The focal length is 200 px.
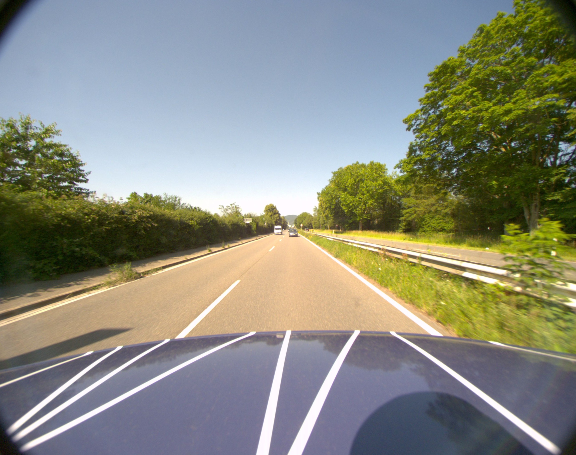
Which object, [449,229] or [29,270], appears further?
[449,229]

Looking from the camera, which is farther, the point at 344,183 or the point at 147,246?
the point at 344,183

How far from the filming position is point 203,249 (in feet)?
54.8

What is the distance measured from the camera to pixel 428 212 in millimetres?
40259

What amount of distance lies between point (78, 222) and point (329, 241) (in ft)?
44.8

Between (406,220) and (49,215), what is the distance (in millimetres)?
48509

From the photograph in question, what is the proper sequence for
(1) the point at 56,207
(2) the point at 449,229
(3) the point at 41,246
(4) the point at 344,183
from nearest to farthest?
(3) the point at 41,246 → (1) the point at 56,207 → (2) the point at 449,229 → (4) the point at 344,183

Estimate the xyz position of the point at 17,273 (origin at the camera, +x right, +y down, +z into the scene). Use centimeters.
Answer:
(-833, 134, 621)

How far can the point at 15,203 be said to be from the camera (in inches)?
226

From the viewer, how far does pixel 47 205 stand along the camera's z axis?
7.42 metres

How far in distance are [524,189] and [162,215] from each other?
23.9 m

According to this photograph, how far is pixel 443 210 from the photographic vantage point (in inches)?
1334

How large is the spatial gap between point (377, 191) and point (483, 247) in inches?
1386

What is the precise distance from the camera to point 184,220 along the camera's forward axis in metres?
15.6

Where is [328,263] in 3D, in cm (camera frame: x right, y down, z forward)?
(178, 152, 923)

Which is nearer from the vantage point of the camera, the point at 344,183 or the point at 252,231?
the point at 252,231

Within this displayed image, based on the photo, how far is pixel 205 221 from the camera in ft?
63.0

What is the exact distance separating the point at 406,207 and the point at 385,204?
16.5ft

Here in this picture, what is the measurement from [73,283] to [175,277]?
115 inches

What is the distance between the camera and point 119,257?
31.0 ft

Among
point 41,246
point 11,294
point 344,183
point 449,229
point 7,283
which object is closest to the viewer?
point 11,294

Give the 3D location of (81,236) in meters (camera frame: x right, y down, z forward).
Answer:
(-8.22, 0.26, 8.03)

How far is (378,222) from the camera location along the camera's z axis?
205 ft
